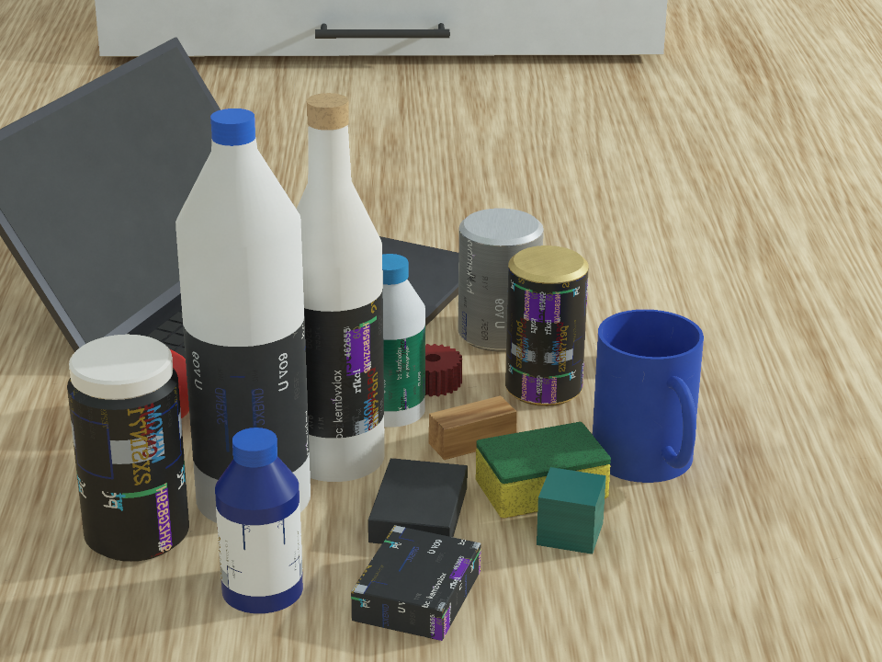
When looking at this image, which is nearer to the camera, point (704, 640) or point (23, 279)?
point (704, 640)

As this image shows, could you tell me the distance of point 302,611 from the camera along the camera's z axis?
1.19 m

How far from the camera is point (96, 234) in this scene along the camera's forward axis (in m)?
1.54

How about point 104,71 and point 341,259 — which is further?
point 104,71

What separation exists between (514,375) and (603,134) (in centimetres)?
62.2

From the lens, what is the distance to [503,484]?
1.28 meters

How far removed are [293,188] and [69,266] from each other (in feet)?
1.30

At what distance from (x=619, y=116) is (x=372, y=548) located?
0.92 m

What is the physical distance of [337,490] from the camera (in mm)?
1328

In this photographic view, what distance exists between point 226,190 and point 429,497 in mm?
282

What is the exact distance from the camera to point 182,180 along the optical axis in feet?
5.41

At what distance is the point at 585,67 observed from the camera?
219.3 cm

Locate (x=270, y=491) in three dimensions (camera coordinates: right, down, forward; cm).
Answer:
(-11.5, 10.8, 115.4)

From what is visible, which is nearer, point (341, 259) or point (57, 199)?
point (341, 259)

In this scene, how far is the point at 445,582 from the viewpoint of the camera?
3.873 ft

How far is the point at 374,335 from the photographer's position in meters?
1.30

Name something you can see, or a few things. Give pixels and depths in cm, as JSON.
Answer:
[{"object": "sponge", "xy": [530, 462], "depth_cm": 129.6}, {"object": "block", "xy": [469, 426], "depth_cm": 136.4}]

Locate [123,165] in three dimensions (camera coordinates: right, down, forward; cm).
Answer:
(-29.5, -15.4, 159.5)
